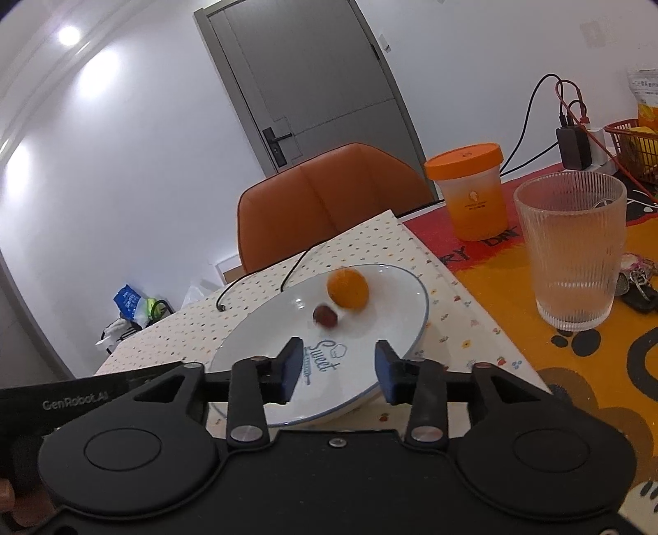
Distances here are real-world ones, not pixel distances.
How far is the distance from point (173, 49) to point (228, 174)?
91.9cm

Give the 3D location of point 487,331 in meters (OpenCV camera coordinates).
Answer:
(0.115, 0.045, 0.214)

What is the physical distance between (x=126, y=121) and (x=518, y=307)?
212.6 centimetres

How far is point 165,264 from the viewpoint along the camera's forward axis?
5.841ft

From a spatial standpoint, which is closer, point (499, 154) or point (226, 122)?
point (499, 154)

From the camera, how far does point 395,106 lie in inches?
60.73

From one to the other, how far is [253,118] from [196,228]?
73.9 cm

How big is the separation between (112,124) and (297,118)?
1222 millimetres

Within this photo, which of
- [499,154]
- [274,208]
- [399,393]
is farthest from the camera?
[274,208]

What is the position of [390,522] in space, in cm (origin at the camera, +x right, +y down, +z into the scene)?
(0.8, 3.8, 3.5)

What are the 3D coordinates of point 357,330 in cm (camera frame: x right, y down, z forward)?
(1.9, 5.4, 28.5)

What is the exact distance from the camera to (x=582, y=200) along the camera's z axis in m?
0.180

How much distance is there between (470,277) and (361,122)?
1.522 meters

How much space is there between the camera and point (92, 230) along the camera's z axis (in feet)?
5.363

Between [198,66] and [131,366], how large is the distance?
1696mm

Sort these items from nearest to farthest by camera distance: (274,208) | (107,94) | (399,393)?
(399,393) → (274,208) → (107,94)

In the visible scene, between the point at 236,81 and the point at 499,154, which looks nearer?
the point at 499,154

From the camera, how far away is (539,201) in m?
0.200

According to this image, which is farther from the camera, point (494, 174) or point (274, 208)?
point (274, 208)

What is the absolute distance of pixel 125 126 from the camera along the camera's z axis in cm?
141.9

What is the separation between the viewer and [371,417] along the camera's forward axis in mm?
197

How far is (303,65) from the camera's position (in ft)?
4.658

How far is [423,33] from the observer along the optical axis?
91.5 centimetres
